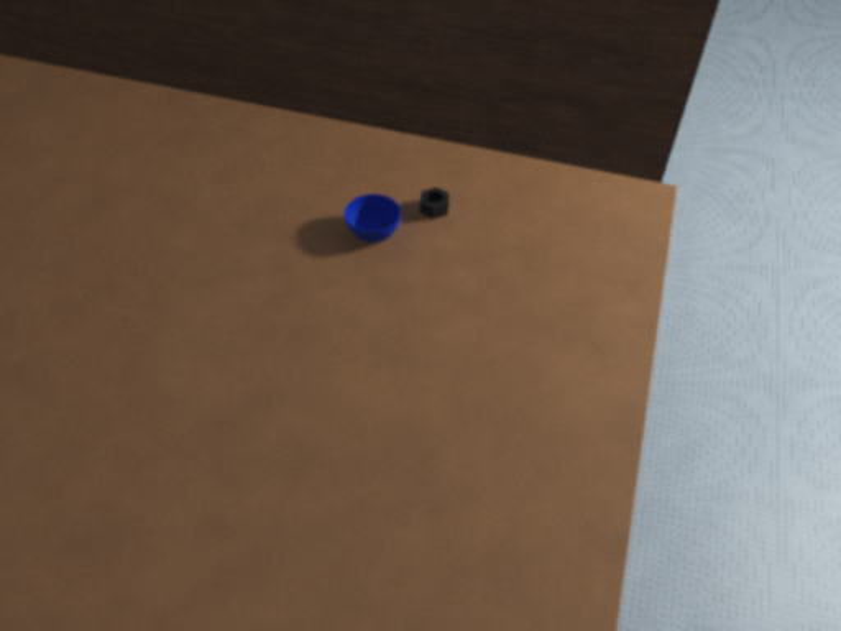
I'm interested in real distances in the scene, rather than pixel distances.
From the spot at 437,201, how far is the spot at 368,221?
10.2 centimeters
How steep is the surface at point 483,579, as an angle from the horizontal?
0°
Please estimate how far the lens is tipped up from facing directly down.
41°
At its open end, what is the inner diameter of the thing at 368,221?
7.2 centimeters
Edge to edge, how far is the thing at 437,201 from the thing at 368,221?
3.5 centimeters
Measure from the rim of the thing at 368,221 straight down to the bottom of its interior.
2.9 centimeters
